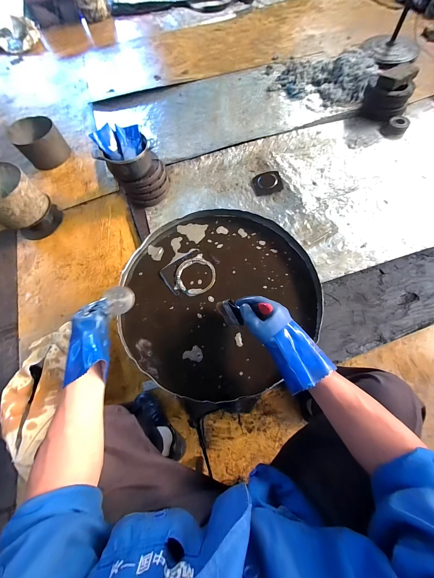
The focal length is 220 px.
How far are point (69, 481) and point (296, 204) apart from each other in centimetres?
133.7

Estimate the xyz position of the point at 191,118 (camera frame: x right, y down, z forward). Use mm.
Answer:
(-188, -1250, 1625)

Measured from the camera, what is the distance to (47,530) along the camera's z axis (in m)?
0.266

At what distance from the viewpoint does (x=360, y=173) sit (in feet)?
4.251

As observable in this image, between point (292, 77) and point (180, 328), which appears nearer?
point (180, 328)

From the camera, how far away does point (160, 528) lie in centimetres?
28.2

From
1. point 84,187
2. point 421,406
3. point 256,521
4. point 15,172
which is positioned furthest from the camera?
point 84,187

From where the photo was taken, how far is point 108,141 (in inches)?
42.13

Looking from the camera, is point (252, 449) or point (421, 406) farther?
point (252, 449)

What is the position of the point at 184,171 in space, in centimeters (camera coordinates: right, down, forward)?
(-20.2, -72.5, 135.9)

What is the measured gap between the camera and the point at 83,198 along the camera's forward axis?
135.8 cm

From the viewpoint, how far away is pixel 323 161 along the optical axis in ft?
4.473

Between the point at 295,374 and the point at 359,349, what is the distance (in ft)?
2.358

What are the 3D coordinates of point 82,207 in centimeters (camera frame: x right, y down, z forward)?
(-81.2, -49.3, 134.2)

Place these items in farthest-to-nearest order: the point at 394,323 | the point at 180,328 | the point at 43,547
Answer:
1. the point at 394,323
2. the point at 180,328
3. the point at 43,547

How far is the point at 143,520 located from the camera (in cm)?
30.0

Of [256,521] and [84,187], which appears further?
[84,187]

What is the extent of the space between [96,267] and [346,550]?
4.182 feet

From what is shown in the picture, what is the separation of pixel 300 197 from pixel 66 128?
177.2cm

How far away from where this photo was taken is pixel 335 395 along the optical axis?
378 mm

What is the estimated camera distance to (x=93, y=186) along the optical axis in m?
1.395

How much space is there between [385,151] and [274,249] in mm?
1324

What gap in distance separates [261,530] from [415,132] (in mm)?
2075
